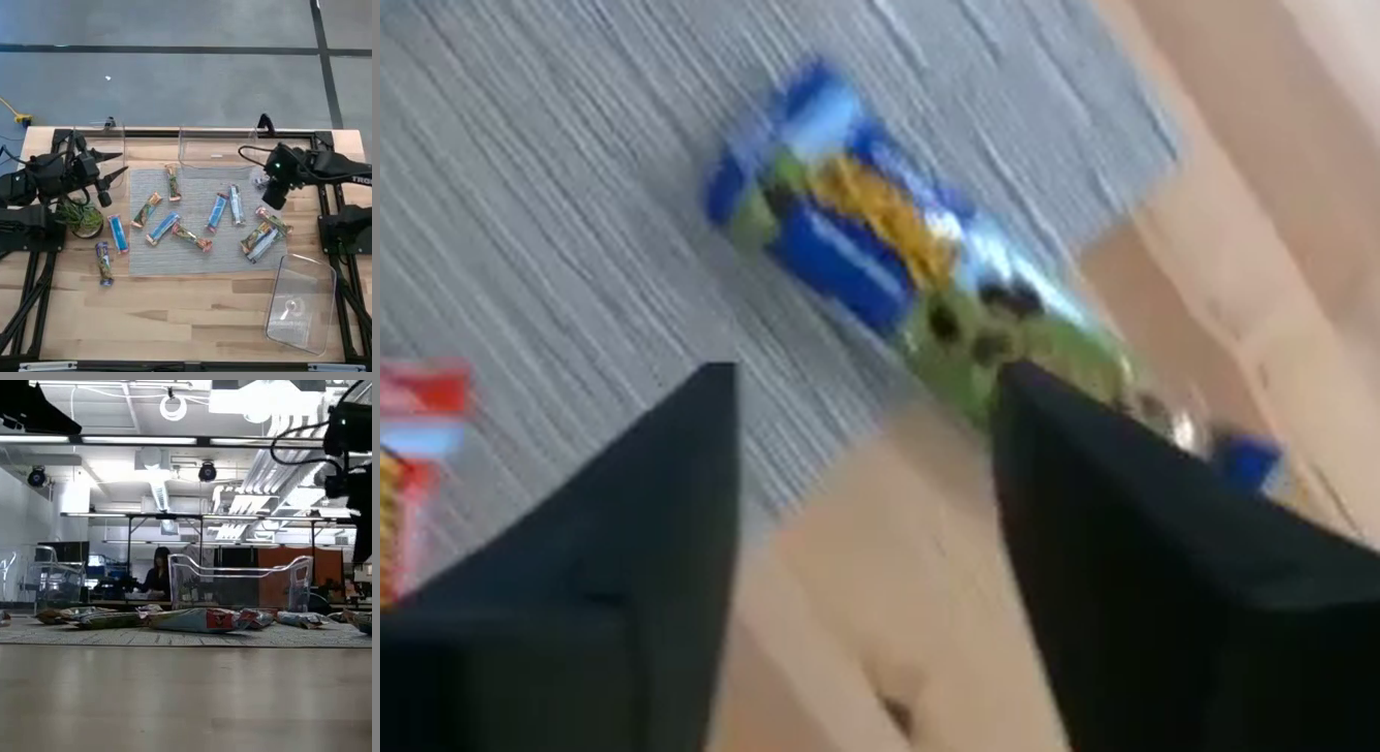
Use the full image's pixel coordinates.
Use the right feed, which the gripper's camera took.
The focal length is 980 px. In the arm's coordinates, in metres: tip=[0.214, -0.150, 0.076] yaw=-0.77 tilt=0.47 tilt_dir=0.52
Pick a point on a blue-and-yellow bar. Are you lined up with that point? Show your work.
Blue-and-yellow bar: pixel (917, 276)
Where the gripper would land: (752, 362)
Error right in the picture ≈ 0.031 m
Error up in the picture ≈ 0.017 m
Picture right, in the arm's axes = (cos(yaw), sin(yaw)) = (cos(-0.77), sin(-0.77)) = (0.718, -0.696)
Picture up, in the arm's axes = (-sin(yaw), cos(yaw)) = (0.696, 0.718)
Move = error right × picture right + error up × picture up = 0.031 × (0.718, -0.696) + 0.017 × (0.696, 0.718) = (0.034, -0.009) m
Target = tip + move = (0.214, -0.150) + (0.034, -0.009) = (0.248, -0.159) m
Length of the move = √(0.034² + (-0.009)²) = 0.035 m
Lined up (within 0.02 m)? 0.035 ≥ 0.02, so no
